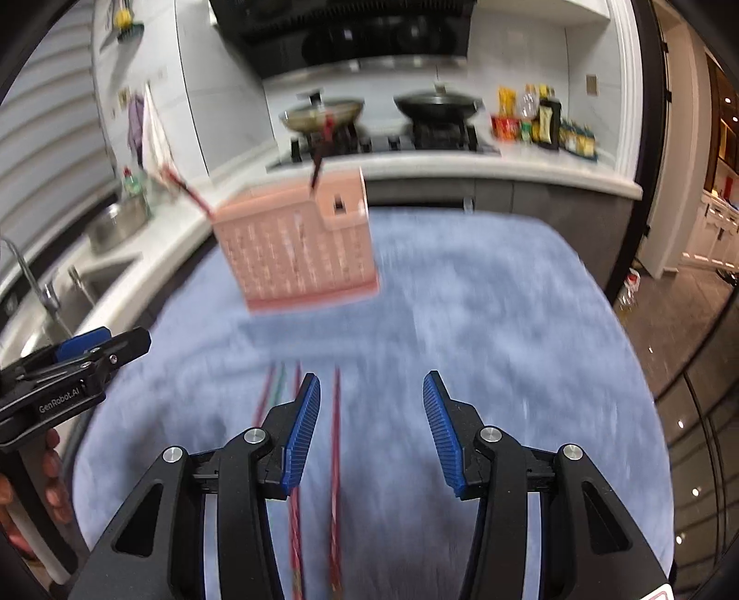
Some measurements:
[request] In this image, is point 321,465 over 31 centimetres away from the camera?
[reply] Nope
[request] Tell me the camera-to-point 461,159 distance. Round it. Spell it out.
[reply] Seventy centimetres
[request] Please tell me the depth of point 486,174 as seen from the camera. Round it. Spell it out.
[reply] Sixty-nine centimetres
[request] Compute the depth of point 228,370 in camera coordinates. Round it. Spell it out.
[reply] Thirty centimetres
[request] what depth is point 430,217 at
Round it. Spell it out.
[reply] Fifty-two centimetres
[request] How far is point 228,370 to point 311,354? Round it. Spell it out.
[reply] Ten centimetres
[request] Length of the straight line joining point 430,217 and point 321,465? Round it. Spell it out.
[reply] Forty-six centimetres
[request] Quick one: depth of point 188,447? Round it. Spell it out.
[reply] Twenty-two centimetres
